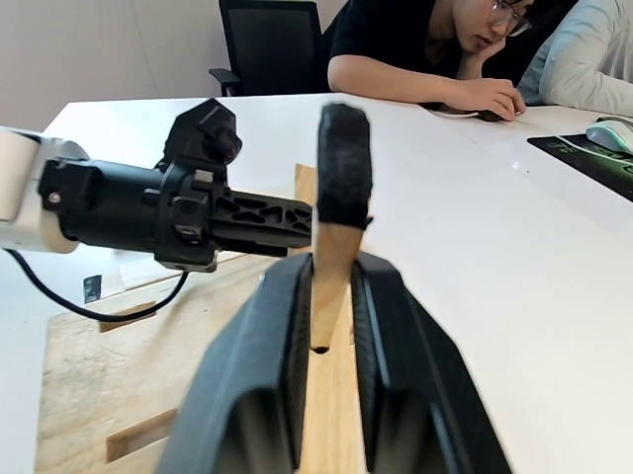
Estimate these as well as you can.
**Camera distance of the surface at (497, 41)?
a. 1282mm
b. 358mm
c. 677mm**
c

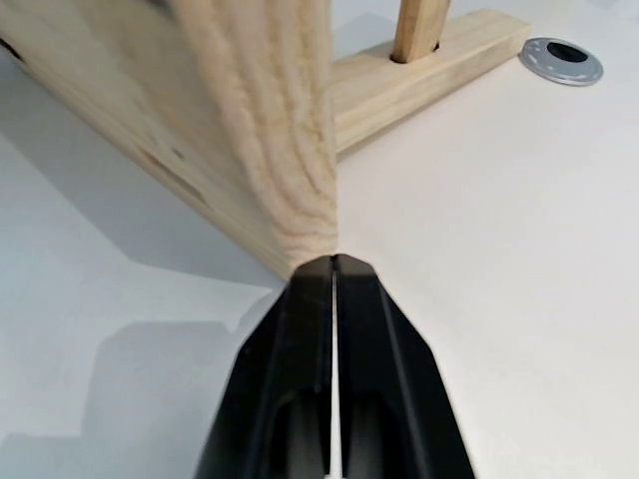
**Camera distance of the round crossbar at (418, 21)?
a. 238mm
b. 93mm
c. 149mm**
c

